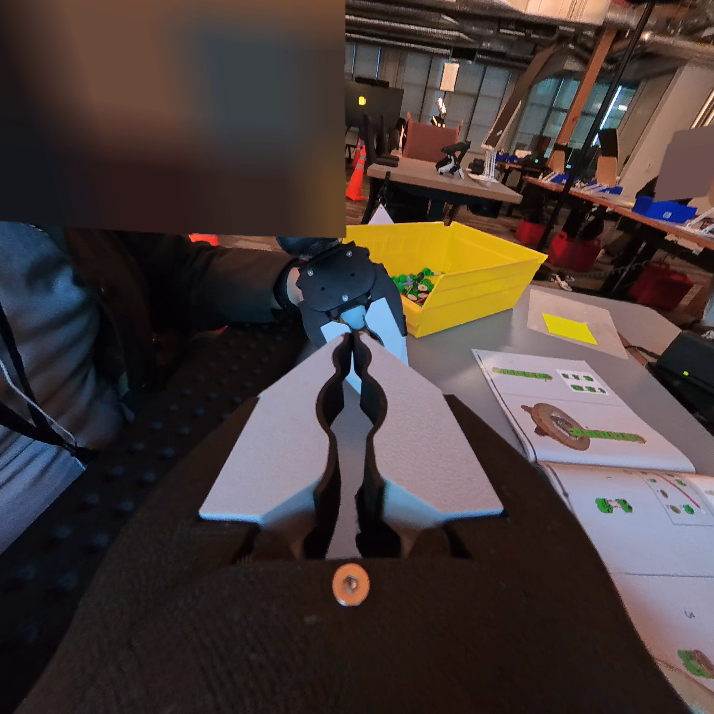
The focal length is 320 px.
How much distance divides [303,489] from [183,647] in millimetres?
31

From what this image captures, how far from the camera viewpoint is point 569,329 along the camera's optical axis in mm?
560

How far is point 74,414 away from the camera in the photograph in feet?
0.96

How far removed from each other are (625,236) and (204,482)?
5.05 metres

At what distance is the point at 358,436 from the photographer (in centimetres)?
29.9

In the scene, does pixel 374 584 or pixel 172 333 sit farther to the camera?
pixel 172 333

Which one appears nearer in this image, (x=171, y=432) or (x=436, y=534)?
(x=436, y=534)

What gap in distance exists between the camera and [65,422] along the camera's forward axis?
282 mm

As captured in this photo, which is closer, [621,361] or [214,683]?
[214,683]

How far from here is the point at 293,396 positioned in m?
0.10

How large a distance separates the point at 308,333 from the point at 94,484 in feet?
0.62

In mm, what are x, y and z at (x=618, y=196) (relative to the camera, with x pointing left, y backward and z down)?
(-2586, -3178, -1580)

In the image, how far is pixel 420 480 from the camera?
0.230 ft

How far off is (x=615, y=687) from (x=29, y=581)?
249 mm

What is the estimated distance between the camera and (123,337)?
28.5 centimetres

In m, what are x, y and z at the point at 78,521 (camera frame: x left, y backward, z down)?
(0.167, -0.188, 0.099)

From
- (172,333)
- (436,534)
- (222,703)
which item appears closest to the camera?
(222,703)

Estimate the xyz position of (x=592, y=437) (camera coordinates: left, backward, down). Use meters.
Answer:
(-0.250, -0.334, 0.087)

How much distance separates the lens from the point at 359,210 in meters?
4.28

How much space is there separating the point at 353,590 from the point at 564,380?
468 millimetres

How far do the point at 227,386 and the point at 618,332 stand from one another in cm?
66.6

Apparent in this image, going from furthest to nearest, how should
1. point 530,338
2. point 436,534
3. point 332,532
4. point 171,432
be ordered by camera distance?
1. point 530,338
2. point 171,432
3. point 332,532
4. point 436,534

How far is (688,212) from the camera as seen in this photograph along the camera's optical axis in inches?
84.37
